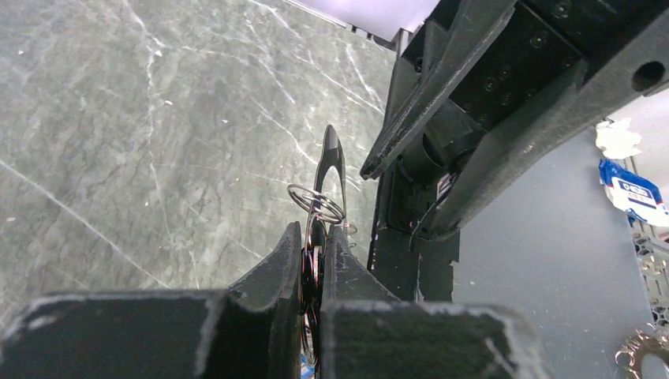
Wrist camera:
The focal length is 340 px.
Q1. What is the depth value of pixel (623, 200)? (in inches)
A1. It's roughly 24.8 in from the lens.

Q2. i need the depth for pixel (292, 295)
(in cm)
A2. Estimated at 7.6 cm.

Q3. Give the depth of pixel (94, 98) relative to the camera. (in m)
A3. 0.373 m from the camera.

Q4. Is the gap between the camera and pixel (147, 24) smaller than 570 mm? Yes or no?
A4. yes

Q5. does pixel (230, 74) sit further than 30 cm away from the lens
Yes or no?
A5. yes

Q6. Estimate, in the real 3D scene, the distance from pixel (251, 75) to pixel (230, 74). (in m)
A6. Around 0.027 m.

